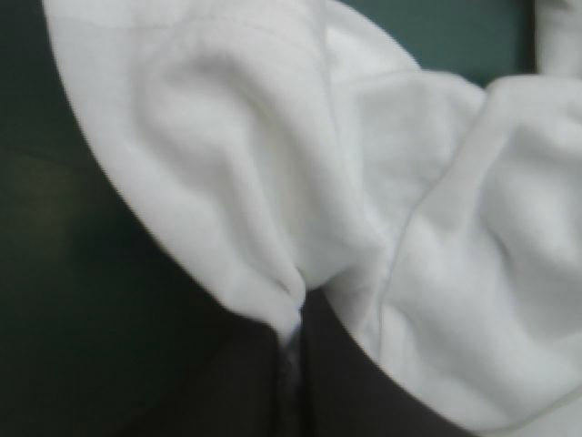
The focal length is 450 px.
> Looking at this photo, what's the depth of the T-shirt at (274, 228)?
10.2 centimetres
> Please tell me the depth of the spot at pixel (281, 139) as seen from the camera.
9.6 centimetres
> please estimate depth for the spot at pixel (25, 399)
12.6 centimetres
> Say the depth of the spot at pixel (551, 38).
10.9 centimetres
